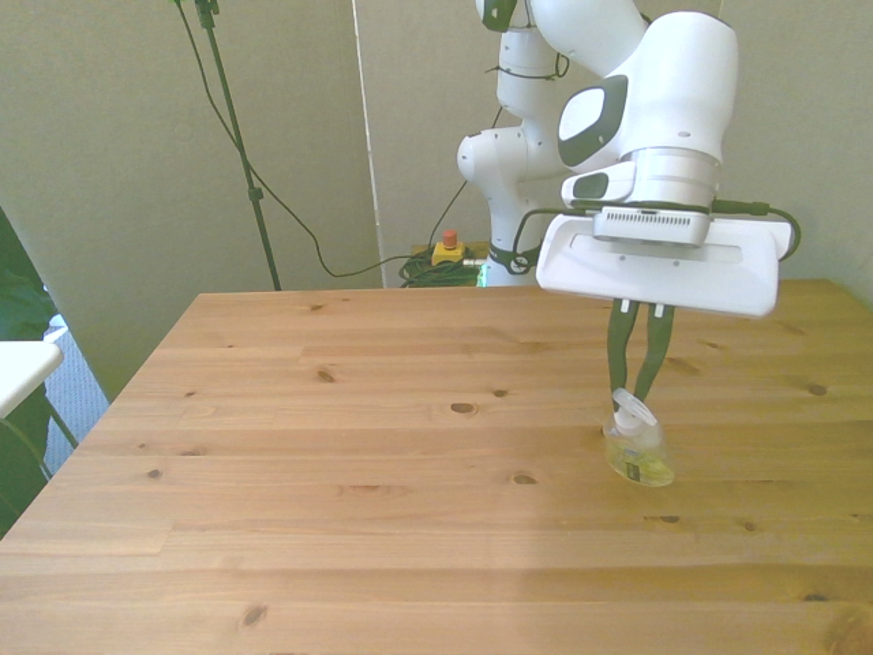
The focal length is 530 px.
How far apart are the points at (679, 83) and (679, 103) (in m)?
0.015
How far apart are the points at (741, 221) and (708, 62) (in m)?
0.133
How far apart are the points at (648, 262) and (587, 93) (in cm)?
17.9
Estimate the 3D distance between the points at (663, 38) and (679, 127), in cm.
8.3
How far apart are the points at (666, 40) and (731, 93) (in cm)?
7.1
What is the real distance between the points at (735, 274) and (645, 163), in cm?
11.7
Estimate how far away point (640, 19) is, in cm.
62.8
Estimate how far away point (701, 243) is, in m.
0.448
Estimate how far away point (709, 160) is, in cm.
44.0
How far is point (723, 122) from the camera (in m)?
0.448
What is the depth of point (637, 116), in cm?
46.8
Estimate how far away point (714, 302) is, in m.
0.438
